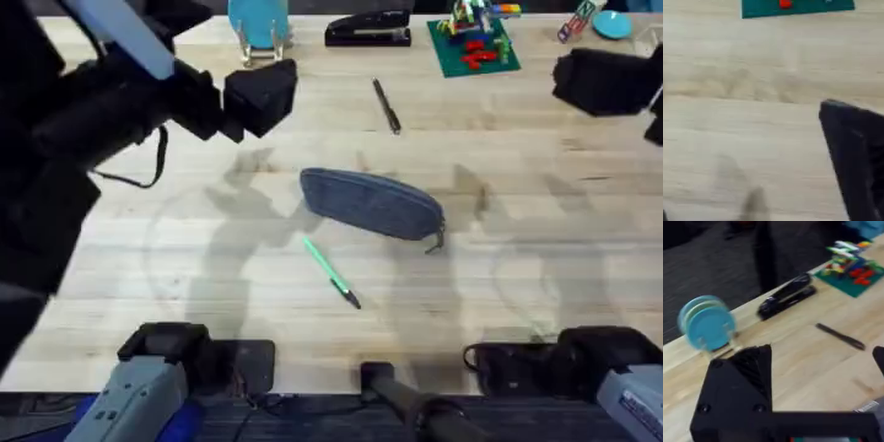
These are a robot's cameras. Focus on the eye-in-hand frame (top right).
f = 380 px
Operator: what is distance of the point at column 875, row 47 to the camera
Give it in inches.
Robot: 20.4 in from the camera.
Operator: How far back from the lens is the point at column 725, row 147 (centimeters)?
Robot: Somewhere near 47.1 cm.
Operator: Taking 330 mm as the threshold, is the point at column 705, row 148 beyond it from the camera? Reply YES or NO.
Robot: YES
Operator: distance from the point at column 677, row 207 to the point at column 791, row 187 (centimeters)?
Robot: Estimated: 13.5 cm.
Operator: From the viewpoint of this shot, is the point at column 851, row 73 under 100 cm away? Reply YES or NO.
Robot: YES
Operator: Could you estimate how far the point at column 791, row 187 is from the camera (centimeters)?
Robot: That's 45.1 cm.
